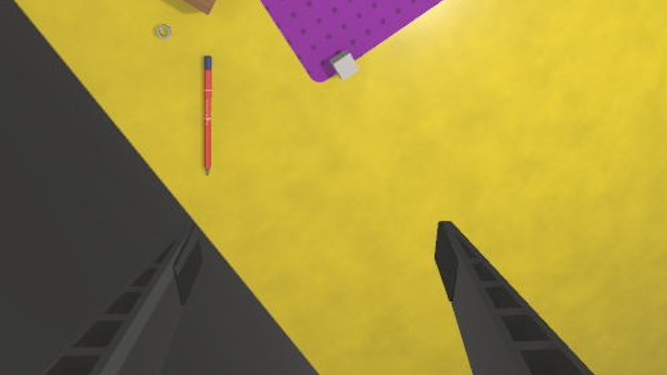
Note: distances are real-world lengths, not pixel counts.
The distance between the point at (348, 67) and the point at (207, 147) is 7.5 inches.
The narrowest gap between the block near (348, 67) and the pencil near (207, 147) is 5.2 inches.
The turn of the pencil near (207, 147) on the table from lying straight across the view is 83 degrees.
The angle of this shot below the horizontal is 60 degrees.
